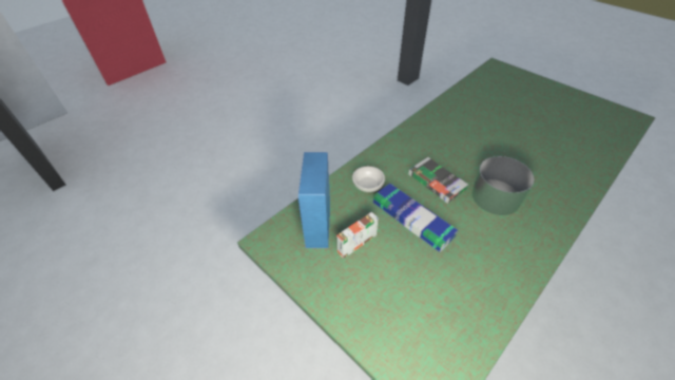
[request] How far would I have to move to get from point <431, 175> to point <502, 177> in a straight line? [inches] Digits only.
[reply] 8.3
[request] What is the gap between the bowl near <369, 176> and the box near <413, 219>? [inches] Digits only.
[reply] 0.5
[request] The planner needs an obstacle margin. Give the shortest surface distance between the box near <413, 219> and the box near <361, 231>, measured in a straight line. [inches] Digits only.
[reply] 3.0
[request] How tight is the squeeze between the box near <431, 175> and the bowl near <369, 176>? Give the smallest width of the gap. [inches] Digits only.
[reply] 3.5
